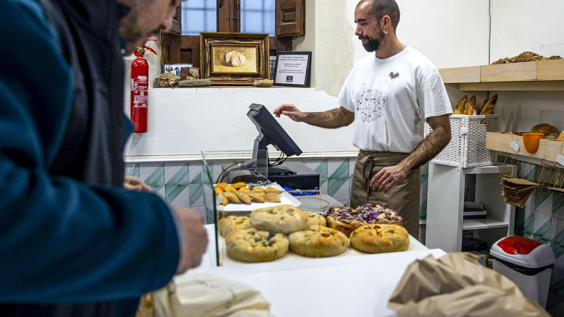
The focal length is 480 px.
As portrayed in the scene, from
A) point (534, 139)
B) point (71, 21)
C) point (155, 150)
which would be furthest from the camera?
point (155, 150)

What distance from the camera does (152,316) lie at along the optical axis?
0.82 metres

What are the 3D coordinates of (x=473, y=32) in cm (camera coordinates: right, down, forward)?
(142, -94, 360)

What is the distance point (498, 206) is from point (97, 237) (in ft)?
11.2

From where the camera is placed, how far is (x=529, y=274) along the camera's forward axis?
8.96 ft

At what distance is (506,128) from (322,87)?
4.42ft

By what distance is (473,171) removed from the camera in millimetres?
3201

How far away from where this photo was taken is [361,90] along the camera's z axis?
2754 mm

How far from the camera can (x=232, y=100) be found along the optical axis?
3.29 metres

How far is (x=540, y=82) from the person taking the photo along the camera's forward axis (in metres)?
2.91

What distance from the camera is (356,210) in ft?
5.83

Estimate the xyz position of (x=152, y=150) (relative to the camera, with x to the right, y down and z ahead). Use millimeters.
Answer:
(-855, -53, 3211)

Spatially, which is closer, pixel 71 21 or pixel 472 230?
pixel 71 21

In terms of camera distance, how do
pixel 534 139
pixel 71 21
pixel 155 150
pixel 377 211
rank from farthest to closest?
pixel 155 150 → pixel 534 139 → pixel 377 211 → pixel 71 21

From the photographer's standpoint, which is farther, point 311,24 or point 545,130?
point 311,24

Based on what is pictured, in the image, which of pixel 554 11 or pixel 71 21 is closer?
pixel 71 21

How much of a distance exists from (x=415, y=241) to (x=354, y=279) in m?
0.62

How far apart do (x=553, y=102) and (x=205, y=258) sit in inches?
104

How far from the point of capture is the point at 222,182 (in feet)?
5.53

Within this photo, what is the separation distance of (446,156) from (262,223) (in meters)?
2.31

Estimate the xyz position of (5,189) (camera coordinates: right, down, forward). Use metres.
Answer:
(-0.28, 0.03, 0.49)

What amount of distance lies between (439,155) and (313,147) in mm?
871

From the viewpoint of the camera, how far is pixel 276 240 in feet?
4.27
